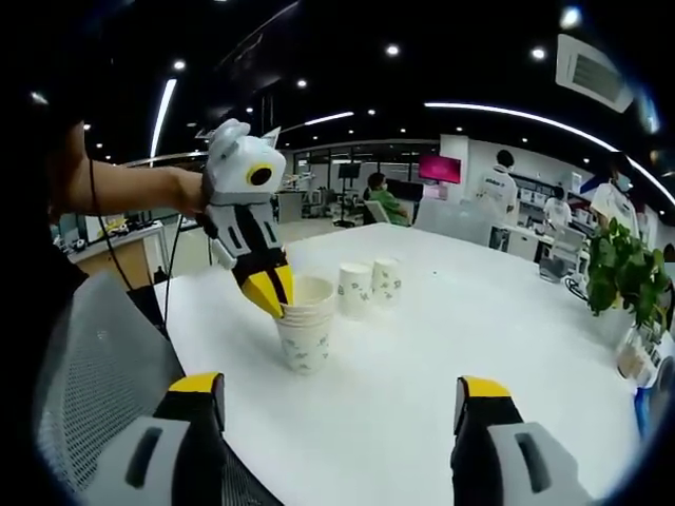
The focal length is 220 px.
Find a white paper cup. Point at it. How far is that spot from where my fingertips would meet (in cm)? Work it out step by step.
Where the fingertips would meet: at (356, 362), depth ≈ 12.8 cm
White paper cup: at (303, 343), depth ≈ 23.0 cm
Forward = object depth - fingertip depth = 23.0 - 12.8 = 10.2 cm
Right of the fingertips ≈ -4.9 cm
Down from the fingertips ≈ 2.2 cm
Total distance = √(forward² + right² + down²) = √(10.2² + (-4.9)² + 2.2²) = 11.5 cm
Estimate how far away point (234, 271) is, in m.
0.196
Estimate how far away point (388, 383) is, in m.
0.248
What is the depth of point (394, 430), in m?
0.183
